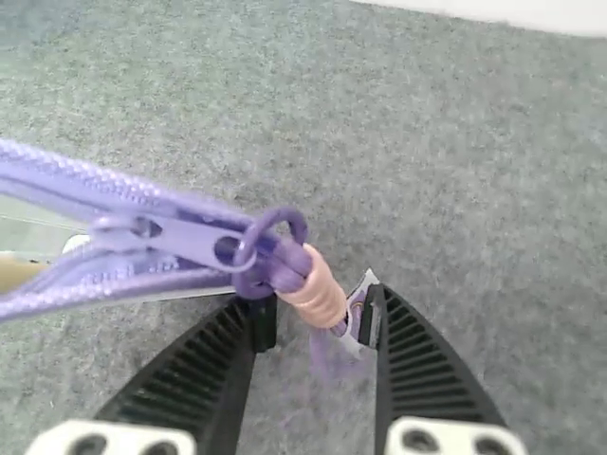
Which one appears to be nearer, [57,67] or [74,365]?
[74,365]

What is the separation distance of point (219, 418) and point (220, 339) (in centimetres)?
2.2

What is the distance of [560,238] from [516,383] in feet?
0.337

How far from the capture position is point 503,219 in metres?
0.295

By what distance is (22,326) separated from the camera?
279 mm

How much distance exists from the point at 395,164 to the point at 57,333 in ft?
0.845

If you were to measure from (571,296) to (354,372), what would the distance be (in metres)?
0.144

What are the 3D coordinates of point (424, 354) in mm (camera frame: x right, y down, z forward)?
(26, 29, 97)

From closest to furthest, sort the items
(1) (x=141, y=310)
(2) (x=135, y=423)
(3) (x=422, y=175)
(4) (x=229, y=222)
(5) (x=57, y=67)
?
(2) (x=135, y=423) → (4) (x=229, y=222) → (1) (x=141, y=310) → (3) (x=422, y=175) → (5) (x=57, y=67)

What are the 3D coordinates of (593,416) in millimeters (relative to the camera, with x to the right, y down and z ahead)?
(156, 105, 237)

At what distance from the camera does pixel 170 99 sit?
364 mm

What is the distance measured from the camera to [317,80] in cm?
36.4

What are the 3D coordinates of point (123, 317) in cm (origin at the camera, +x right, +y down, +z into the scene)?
(-12.2, 5.8, 27.8)

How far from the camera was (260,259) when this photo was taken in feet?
0.333

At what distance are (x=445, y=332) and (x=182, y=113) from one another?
264 millimetres

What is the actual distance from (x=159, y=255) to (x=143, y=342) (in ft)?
0.652

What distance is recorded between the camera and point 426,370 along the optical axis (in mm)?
93

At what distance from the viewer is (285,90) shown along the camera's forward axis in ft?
1.184

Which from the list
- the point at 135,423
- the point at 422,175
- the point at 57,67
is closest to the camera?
the point at 135,423

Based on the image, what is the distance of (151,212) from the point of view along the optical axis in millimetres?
93

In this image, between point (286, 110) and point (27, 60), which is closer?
point (286, 110)

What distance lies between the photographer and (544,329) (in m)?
0.259
